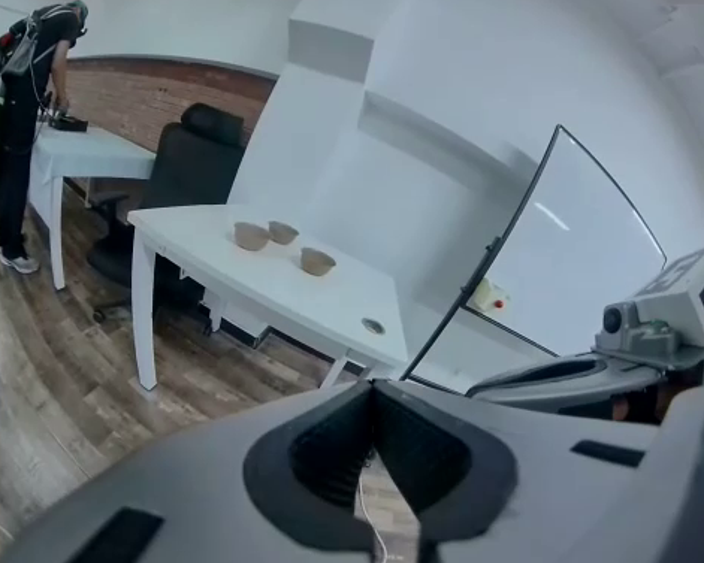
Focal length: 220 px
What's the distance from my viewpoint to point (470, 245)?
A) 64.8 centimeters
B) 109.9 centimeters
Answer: B
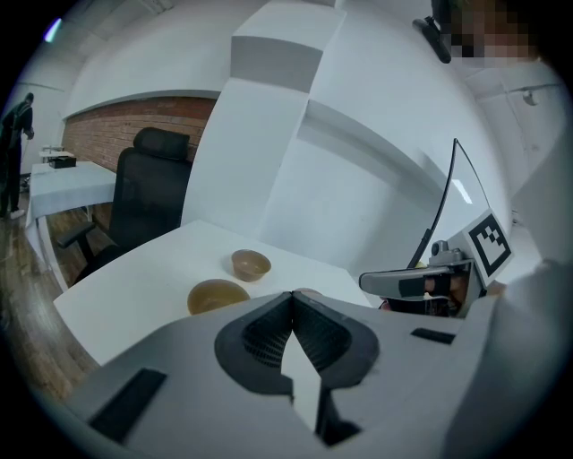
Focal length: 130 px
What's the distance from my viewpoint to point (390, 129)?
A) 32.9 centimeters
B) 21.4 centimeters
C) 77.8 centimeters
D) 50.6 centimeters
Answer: D
